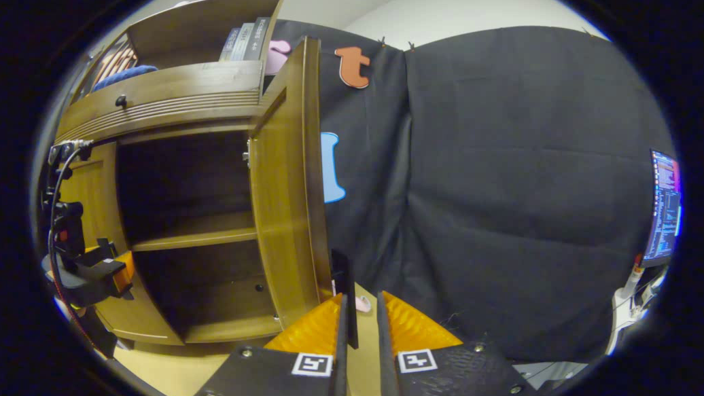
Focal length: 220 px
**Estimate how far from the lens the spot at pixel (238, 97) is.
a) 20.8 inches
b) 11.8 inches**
b

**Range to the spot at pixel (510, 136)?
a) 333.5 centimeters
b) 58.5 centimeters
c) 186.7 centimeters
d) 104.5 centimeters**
b

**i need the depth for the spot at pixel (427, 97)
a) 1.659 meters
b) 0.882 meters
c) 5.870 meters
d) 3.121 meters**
b

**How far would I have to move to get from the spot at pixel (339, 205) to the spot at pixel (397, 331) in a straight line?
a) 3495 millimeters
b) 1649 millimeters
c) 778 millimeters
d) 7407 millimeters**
c

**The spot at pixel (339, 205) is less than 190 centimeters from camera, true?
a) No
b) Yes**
b

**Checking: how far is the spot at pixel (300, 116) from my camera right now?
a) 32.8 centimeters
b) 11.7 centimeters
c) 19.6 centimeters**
b

